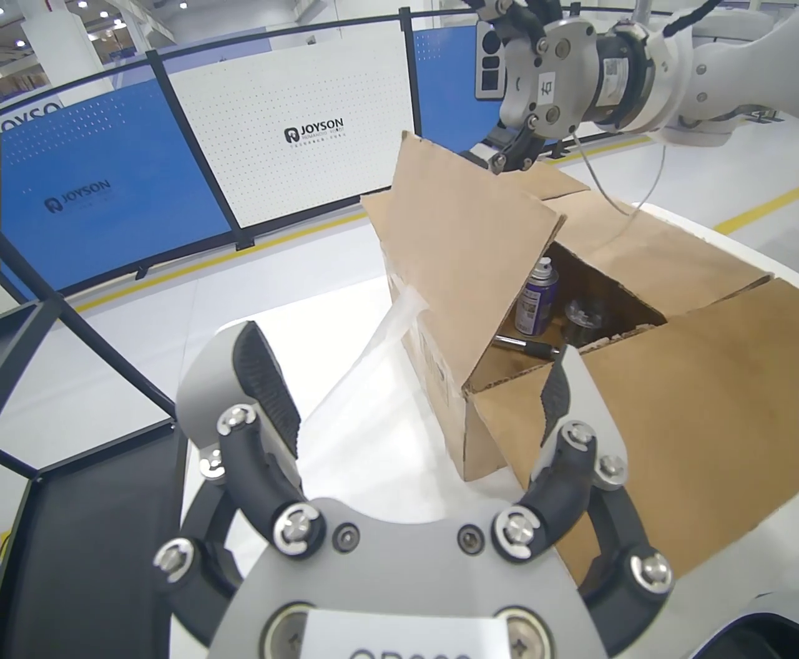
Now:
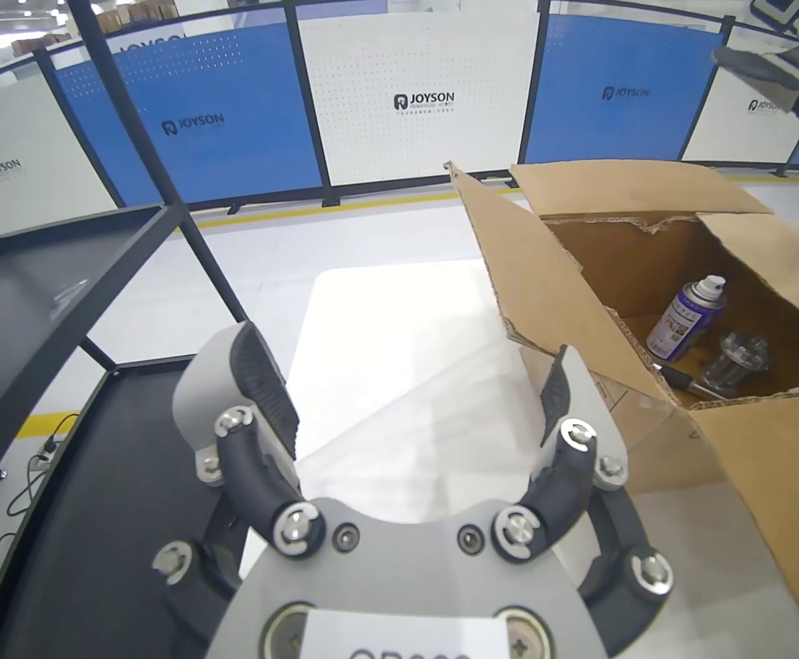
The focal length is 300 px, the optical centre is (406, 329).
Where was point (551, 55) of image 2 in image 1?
[423, 69]
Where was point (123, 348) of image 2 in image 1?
[48, 450]
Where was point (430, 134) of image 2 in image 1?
[329, 161]
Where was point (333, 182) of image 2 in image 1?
[242, 224]
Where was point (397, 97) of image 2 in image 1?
[287, 131]
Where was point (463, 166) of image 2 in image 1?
[364, 187]
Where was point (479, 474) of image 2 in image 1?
[382, 481]
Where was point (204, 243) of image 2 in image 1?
[90, 328]
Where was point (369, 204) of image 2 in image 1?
[285, 238]
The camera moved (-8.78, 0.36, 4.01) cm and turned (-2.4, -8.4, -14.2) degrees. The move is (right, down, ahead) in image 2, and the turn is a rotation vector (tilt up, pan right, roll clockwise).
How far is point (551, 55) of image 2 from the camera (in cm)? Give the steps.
In image 1: (423, 69)
Lens distortion: too large to triangulate
Depth: about 174.2 cm
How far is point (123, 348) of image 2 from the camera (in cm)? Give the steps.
In image 1: (48, 450)
Lens distortion: too large to triangulate
Depth: about 122.1 cm
